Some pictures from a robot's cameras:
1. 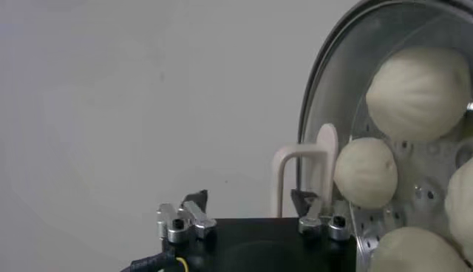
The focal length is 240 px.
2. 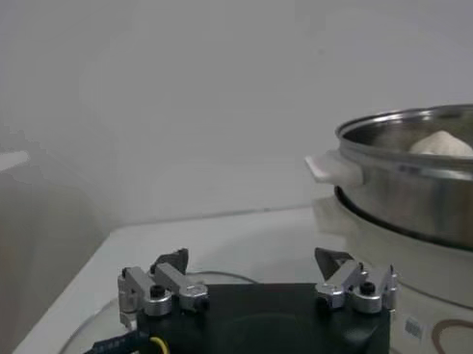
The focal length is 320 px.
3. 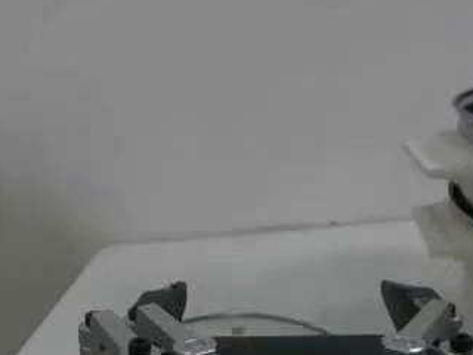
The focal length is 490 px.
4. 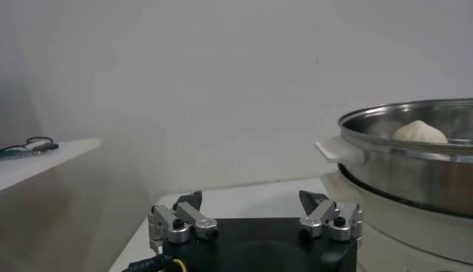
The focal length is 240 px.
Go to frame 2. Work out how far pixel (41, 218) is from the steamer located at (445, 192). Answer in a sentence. A straight line from pixel (41, 218) to the steamer located at (445, 192) would be 77.0 cm long.
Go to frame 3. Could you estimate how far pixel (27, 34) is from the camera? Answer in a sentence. Pixel (27, 34) sits 65.4 cm from the camera.
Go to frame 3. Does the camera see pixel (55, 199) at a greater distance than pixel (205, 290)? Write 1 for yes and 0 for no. 1
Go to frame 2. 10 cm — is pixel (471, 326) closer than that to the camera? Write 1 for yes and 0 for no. 0
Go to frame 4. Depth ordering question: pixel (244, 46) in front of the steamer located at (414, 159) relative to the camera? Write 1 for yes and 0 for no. 0
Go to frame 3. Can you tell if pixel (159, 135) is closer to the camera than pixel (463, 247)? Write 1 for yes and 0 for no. 0
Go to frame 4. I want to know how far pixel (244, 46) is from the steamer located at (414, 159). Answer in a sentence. The straight-line distance between pixel (244, 46) and the steamer located at (414, 159) is 48.2 cm.
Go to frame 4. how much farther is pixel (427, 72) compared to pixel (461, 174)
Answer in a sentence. Behind pixel (461, 174), at a greater camera distance, sits pixel (427, 72), by 41.4 cm.
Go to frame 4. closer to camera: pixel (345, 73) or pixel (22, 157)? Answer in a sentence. Between pixel (345, 73) and pixel (22, 157), the lens is nearest to pixel (22, 157).
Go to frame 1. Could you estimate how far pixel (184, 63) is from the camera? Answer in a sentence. Judging by eye, pixel (184, 63) is 50.7 cm from the camera.
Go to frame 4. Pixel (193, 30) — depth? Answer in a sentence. The distance between the camera and pixel (193, 30) comes out to 60.8 cm.
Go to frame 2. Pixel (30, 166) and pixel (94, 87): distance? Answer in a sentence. From pixel (30, 166) to pixel (94, 87) it is 22.9 cm.
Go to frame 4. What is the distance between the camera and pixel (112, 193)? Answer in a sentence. Along the camera's viewing axis, pixel (112, 193) is 72.2 cm out.
